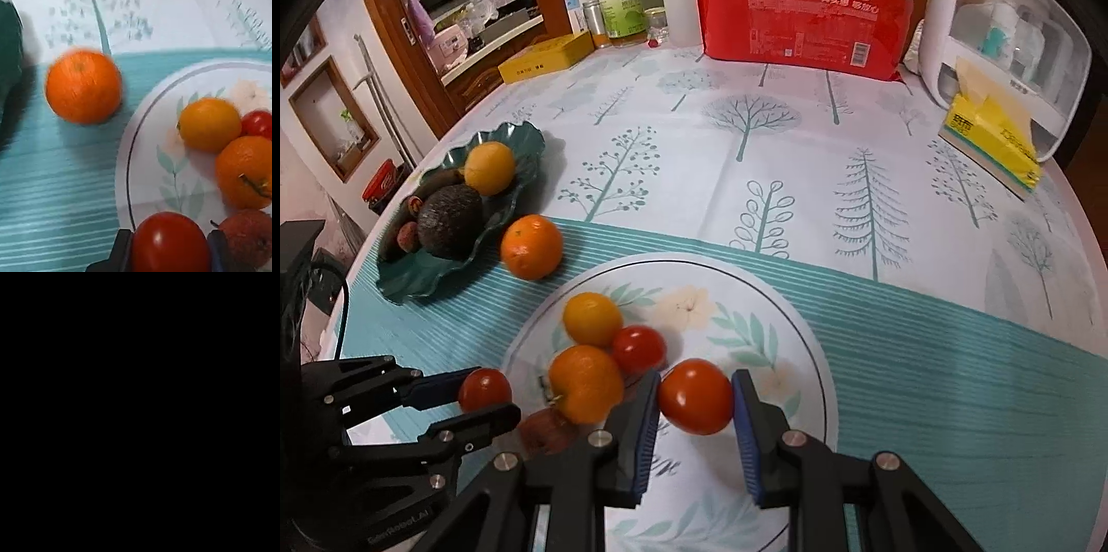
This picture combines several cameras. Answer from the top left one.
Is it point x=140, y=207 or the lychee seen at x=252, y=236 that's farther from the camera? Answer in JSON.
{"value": "point x=140, y=207"}
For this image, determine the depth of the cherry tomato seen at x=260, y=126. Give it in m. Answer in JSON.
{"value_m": 0.162}
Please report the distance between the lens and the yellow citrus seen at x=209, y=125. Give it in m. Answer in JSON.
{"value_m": 0.157}
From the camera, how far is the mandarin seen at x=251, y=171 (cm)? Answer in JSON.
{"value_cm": 13.7}
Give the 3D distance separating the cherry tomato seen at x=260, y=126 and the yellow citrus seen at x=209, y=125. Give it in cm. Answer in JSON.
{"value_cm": 3.3}
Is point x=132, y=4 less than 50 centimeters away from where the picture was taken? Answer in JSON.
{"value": true}
